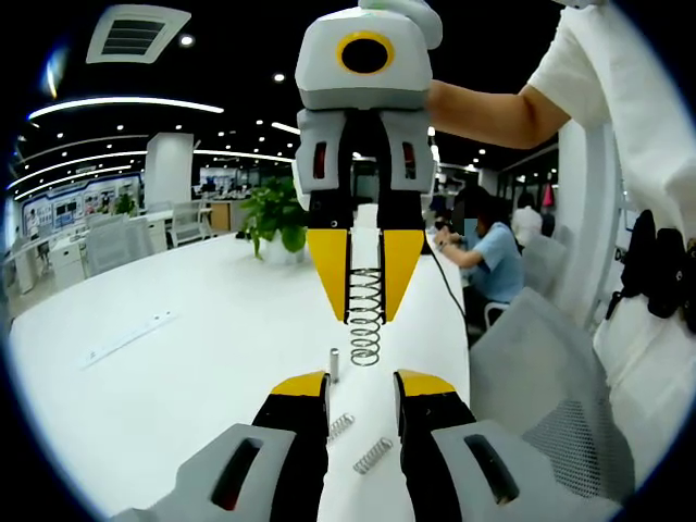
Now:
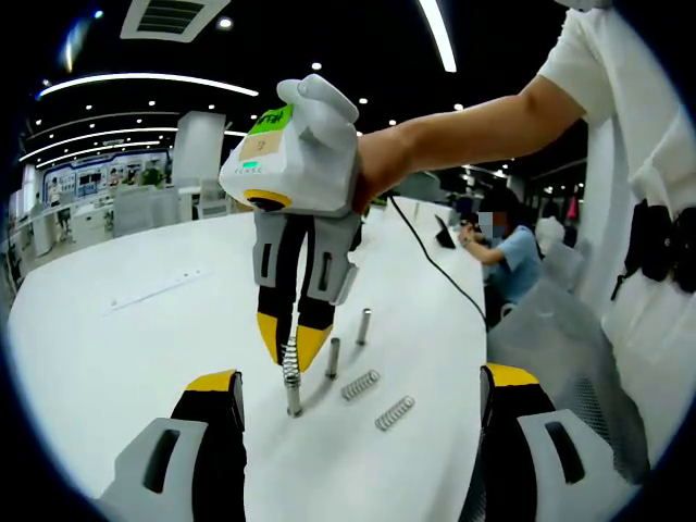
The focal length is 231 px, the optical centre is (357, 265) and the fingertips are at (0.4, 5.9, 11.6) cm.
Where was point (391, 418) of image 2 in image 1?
[370, 460]
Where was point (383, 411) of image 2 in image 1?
[361, 454]
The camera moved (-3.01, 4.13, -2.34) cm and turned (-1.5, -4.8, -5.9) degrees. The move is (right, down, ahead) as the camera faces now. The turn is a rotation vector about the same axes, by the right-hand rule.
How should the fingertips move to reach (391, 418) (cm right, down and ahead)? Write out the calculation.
Match in image 1: (370, 460)
Lens distortion: too large to triangulate
Depth by eye ~ 21.3 cm
Right of the camera ~ 3.8 cm
Down from the camera ~ 16.9 cm
Offset = (right, down, depth) - fingertips = (3.8, 16.9, 21.3) - (0.4, 5.9, 11.6) = (3.4, 11.0, 9.7) cm
Between the fingers? no
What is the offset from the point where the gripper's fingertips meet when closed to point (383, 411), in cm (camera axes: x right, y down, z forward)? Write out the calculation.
Match in image 1: (361, 454)
Lens distortion: too large to triangulate
Depth by eye ~ 22.4 cm
Right of the camera ~ 3.0 cm
Down from the camera ~ 16.7 cm
Offset = (right, down, depth) - fingertips = (3.0, 16.7, 22.4) - (0.4, 5.9, 11.6) = (2.6, 10.8, 10.8) cm
Between the fingers? no
